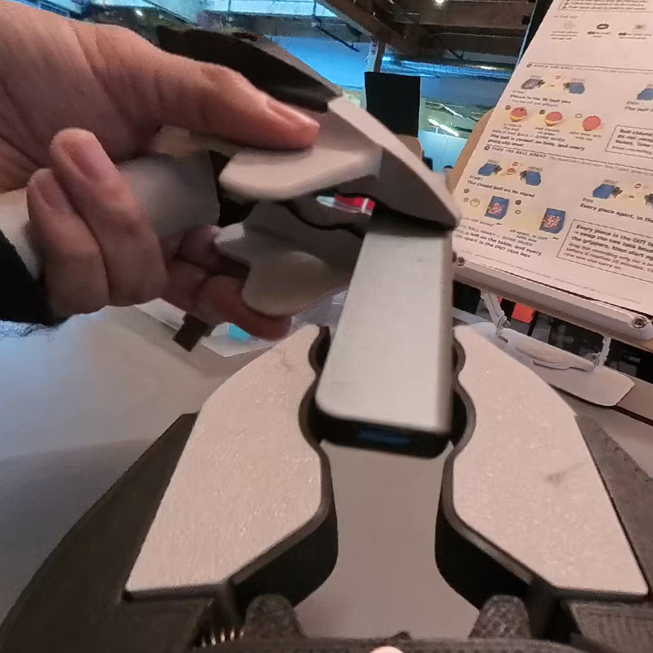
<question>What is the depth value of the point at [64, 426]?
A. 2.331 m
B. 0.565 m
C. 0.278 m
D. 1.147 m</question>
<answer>C.</answer>
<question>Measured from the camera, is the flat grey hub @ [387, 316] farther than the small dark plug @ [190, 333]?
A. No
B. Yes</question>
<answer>A.</answer>
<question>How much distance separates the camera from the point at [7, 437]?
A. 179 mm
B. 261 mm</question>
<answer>B.</answer>
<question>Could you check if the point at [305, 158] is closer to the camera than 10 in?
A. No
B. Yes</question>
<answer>B.</answer>
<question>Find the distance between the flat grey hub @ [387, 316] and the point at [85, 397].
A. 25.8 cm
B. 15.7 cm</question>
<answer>A.</answer>
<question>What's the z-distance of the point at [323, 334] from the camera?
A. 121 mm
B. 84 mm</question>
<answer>A.</answer>
